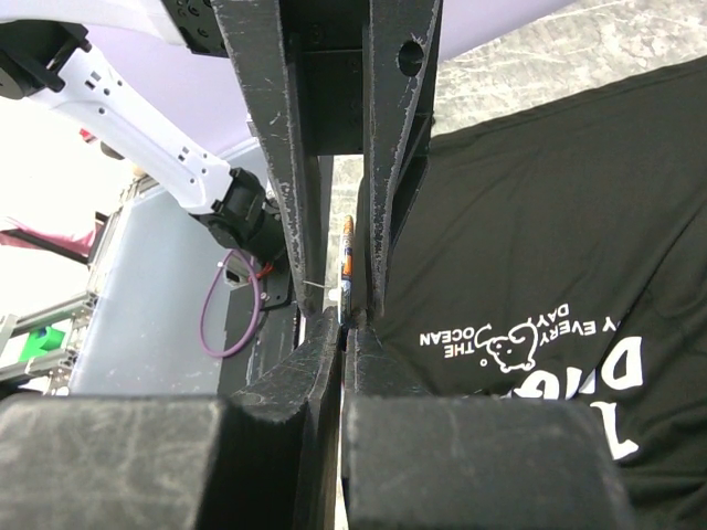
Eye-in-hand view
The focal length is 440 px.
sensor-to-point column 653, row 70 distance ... 0.470 m.
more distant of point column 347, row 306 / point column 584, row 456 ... Point column 347, row 306.
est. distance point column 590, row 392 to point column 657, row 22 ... 0.440 m.
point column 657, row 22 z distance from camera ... 0.498 m.
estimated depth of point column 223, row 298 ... 0.654 m.
